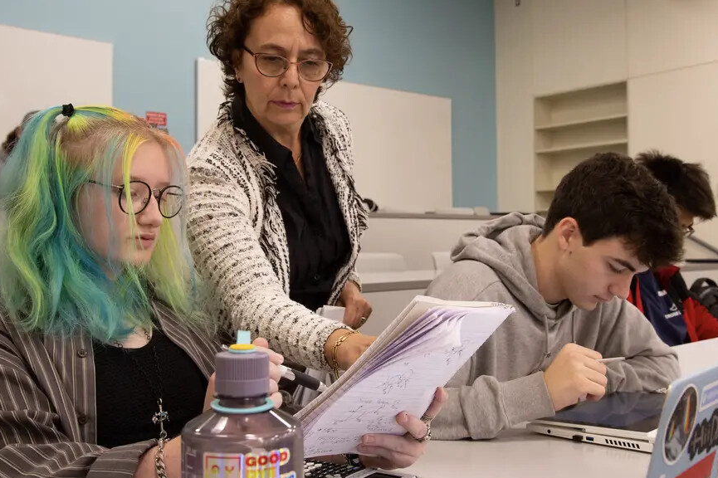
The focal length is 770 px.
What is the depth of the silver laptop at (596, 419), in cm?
117.9
